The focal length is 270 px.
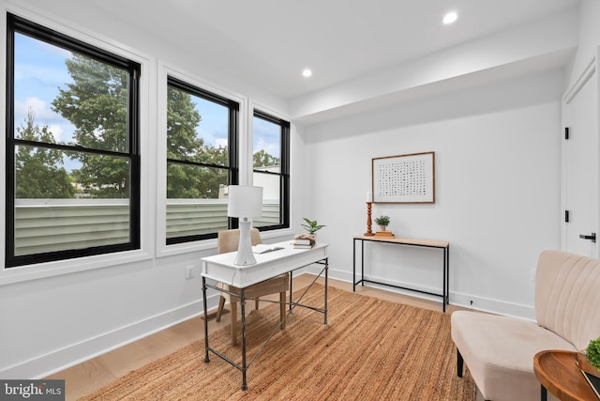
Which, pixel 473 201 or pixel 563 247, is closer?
pixel 563 247

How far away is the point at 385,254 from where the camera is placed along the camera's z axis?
3.62m

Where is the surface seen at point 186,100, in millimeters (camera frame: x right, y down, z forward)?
(-1220, -1075, 2865)

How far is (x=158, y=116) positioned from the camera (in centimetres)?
251

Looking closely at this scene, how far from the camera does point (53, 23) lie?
6.27 feet

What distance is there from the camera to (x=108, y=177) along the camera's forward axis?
90.3 inches

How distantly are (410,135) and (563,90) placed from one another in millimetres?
1424

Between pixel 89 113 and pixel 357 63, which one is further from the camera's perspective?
pixel 357 63

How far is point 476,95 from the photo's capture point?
9.78 ft

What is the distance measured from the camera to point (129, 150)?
2396 millimetres

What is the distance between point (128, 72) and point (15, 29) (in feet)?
2.34

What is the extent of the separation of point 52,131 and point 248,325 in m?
2.24

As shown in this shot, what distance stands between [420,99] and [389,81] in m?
0.51

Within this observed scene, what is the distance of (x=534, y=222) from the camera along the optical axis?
8.80 ft

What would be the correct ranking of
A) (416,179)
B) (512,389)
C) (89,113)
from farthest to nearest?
(416,179), (89,113), (512,389)

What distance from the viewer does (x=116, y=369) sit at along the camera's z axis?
1.92 meters

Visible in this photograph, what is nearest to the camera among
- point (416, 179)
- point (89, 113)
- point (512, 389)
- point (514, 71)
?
point (512, 389)

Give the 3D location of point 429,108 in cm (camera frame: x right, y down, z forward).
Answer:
(159, -113, 328)

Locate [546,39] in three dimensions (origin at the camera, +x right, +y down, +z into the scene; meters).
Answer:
(2.09, -1.36, 2.27)

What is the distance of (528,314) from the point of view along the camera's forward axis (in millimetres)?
2689

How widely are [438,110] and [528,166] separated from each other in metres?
1.11

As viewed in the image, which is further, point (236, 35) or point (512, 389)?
point (236, 35)

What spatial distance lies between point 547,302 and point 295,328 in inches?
73.7
